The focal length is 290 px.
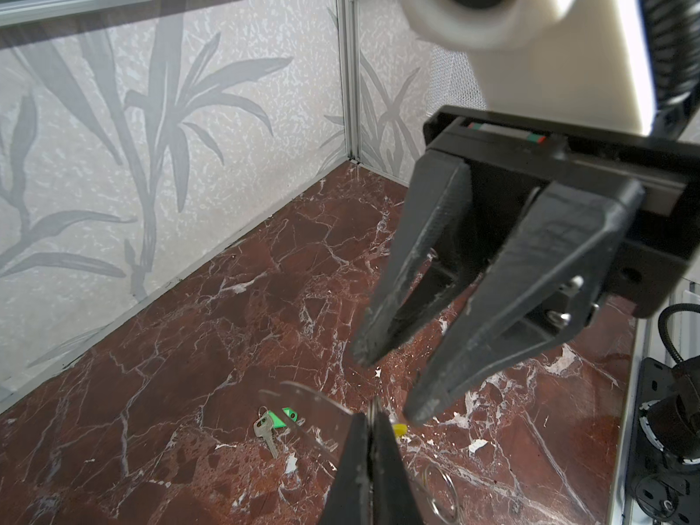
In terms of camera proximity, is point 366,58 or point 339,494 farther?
point 366,58

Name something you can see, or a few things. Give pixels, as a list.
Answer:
- ribbed black hose (676, 45)

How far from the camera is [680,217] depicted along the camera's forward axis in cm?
7.8

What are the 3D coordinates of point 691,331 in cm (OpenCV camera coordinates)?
(57.2, 10.9, 44.9)

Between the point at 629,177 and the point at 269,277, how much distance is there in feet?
1.807

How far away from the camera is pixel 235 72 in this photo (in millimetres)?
542

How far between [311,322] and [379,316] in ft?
1.373

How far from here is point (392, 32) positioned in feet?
2.028

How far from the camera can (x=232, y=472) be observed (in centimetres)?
38.5

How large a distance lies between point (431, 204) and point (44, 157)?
0.526 m

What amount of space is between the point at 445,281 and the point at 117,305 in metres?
0.619

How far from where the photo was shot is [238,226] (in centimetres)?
68.4

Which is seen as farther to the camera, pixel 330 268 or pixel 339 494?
pixel 330 268

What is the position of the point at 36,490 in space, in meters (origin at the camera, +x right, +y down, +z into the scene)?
(-0.380, 0.260, 0.392)

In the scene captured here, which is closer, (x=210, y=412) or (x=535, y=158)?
(x=535, y=158)

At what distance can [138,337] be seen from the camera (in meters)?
0.514

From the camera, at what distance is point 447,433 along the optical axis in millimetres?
391

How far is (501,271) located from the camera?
86 mm
